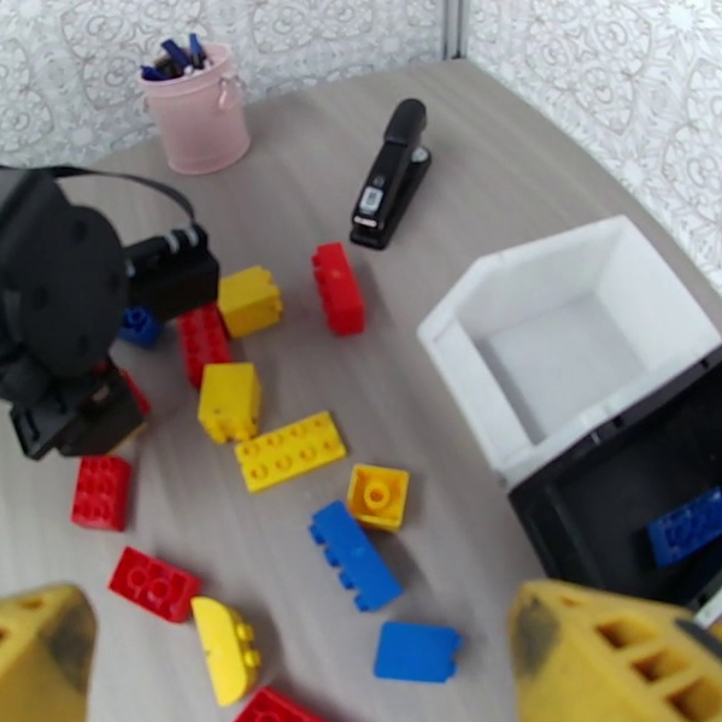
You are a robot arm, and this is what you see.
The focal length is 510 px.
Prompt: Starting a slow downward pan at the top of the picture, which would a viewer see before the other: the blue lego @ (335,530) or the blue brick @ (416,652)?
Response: the blue lego

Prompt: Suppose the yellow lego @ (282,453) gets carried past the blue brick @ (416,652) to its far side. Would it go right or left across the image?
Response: right

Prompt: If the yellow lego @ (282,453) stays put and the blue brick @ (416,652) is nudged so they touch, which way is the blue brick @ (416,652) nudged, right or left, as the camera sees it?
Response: left

